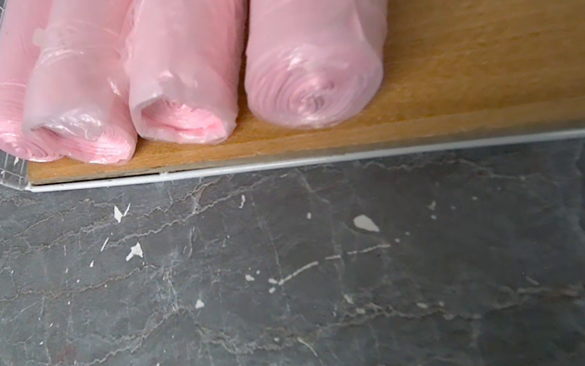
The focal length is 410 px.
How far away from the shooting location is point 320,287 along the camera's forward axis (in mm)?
166

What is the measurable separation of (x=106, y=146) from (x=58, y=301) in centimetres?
9.5

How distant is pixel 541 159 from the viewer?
157 mm

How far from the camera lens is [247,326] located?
17.1 cm

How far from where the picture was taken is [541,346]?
5.67 inches

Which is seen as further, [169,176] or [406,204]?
[169,176]

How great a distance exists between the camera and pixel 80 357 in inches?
7.59

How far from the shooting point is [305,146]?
170 millimetres

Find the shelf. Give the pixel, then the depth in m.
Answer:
(534,13), 0.157 m

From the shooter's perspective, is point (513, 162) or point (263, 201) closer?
point (513, 162)

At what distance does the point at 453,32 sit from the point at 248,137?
0.261 feet

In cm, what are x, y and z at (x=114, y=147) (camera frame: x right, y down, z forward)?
(-8.4, -1.6, 18.1)

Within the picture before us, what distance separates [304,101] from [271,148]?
0.033 m

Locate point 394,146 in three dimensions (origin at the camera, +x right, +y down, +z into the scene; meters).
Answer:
(0.034, -0.012, 0.165)

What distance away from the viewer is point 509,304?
0.488 feet

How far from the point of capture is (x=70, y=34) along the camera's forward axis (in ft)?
0.538

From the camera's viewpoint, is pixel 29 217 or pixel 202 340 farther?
pixel 29 217

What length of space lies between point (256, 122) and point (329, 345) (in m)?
0.087
